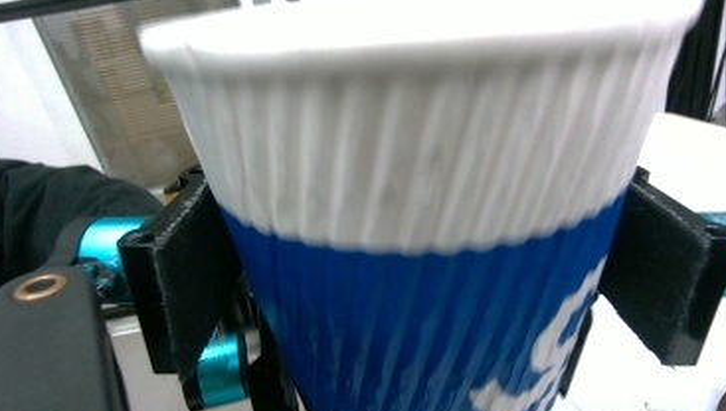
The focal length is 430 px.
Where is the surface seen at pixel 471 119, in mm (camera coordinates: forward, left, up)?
(48, -12, 10)

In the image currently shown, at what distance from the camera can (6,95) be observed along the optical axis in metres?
2.00

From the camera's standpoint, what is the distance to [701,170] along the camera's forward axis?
448 mm

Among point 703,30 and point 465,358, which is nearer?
point 465,358

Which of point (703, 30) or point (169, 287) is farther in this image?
point (703, 30)

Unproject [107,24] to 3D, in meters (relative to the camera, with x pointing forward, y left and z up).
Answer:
(2.034, 1.200, 0.853)

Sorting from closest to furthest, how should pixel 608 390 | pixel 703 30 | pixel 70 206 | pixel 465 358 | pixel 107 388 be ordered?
pixel 107 388 < pixel 465 358 < pixel 608 390 < pixel 70 206 < pixel 703 30

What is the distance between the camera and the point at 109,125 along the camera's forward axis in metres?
2.21

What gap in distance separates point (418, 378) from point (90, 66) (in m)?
2.50

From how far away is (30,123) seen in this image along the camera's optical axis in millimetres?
2063

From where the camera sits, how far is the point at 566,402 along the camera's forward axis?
23.5 centimetres

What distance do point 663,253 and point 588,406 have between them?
199 millimetres

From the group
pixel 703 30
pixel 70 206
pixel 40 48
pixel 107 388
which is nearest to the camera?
pixel 107 388

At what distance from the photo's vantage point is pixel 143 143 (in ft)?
7.57

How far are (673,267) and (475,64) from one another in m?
0.06

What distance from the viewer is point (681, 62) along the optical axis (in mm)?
1217

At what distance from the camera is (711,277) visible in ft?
0.22

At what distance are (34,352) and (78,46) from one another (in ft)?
8.14

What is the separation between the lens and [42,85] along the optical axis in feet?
6.68

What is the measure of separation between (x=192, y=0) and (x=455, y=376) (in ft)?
7.82

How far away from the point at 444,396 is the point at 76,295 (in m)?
0.06

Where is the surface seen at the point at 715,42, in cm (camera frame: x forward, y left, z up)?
(115.9, -98.0, 45.5)
